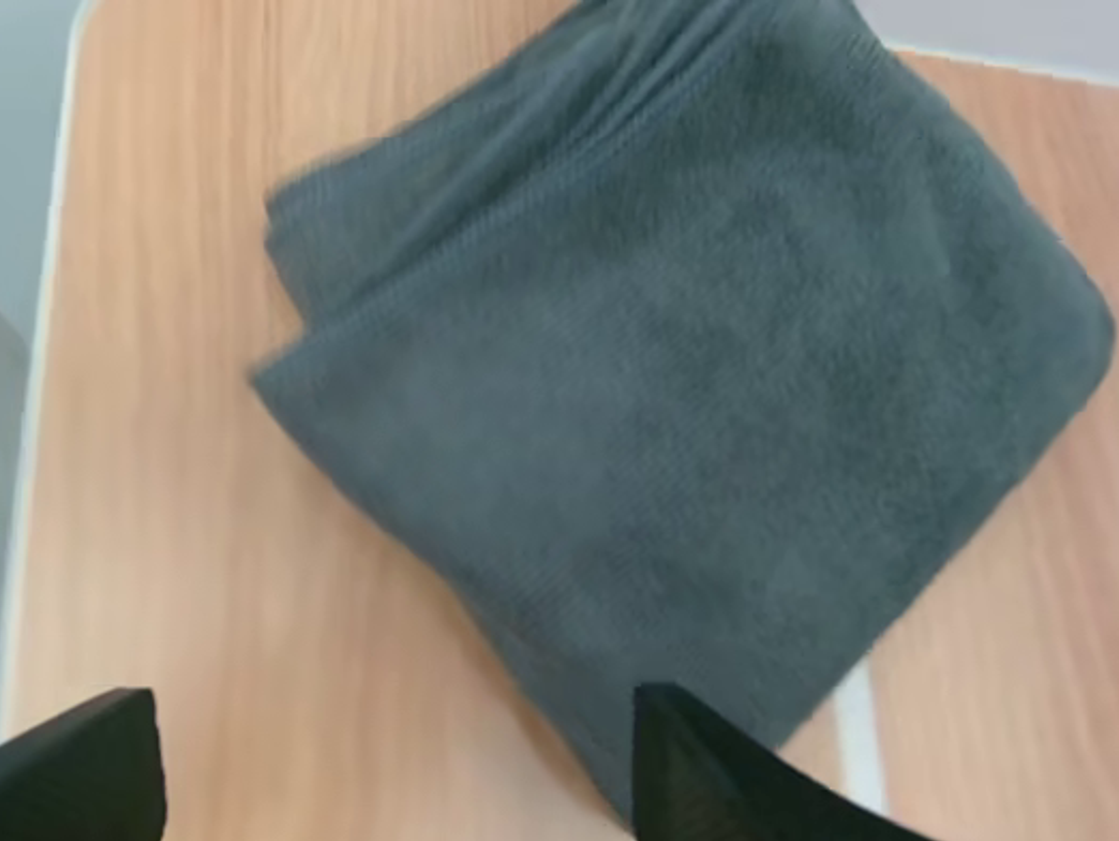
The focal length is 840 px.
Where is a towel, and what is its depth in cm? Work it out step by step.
Pixel: (706, 408)
Edge pixels: (464, 91), (909, 601)
Span in the image = √((909 − 464)² + (601 − 91)²) = 677 px
True span ≈ 20.3 cm
Distance = focal length × true span ÷ span in the image = 840 × 20.3 ÷ 677 = 25.2 cm
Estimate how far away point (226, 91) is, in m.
0.242
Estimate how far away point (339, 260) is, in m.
0.235
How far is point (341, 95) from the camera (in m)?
0.248
